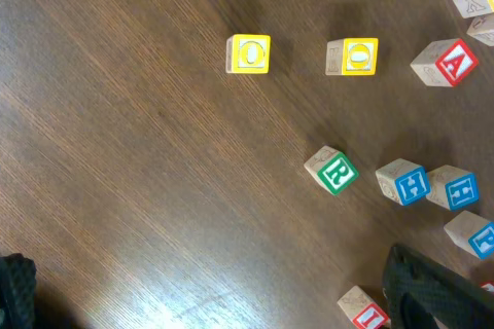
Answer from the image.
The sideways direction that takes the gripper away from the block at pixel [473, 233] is left.
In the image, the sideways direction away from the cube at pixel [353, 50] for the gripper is left.
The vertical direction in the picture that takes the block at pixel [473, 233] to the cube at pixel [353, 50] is up.
